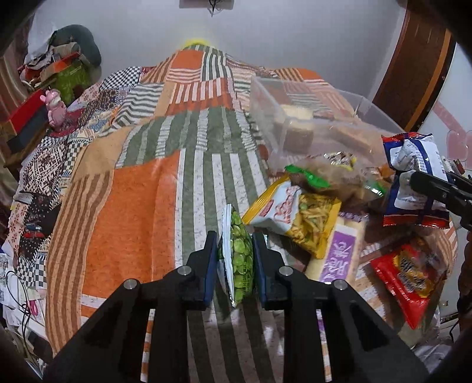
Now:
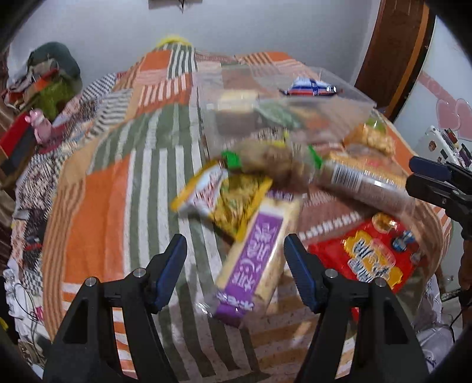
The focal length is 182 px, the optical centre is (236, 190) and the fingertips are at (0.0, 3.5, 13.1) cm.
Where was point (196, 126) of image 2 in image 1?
[247, 135]
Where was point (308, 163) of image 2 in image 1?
[371, 188]
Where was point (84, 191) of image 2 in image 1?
[111, 186]
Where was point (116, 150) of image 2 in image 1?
[156, 145]
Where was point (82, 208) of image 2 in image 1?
[108, 204]
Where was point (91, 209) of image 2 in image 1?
[121, 207]
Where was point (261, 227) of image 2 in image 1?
[338, 245]
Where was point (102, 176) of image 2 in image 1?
[137, 171]
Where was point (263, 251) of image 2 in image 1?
[342, 267]
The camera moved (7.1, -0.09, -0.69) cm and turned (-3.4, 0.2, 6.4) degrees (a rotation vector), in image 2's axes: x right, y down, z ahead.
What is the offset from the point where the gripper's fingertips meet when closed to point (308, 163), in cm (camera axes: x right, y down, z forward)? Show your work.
In image 1: (371, 188)
Lens distortion: too large to triangulate
Depth ≈ 15.4 cm
Right of the camera ≈ 6.4 cm
Down from the camera ≈ -2.4 cm
Offset = (right, down, depth) − fingertips = (6.4, -2.4, 15.4) − (0.0, 3.5, 13.1) = (6.4, -5.9, 2.3) cm
If I closed now, would that point be between the fingertips? no
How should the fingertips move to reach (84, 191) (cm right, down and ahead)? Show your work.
In image 1: (111, 186)
Lens distortion: too large to triangulate
Depth ≈ 21.7 cm
Right of the camera ≈ -24.7 cm
Down from the camera ≈ 0.2 cm
Offset = (right, down, depth) − fingertips = (-24.7, 0.2, 21.7) − (0.0, 3.5, 13.1) = (-24.7, -3.3, 8.6) cm
If I closed now, would that point be between the fingertips? no
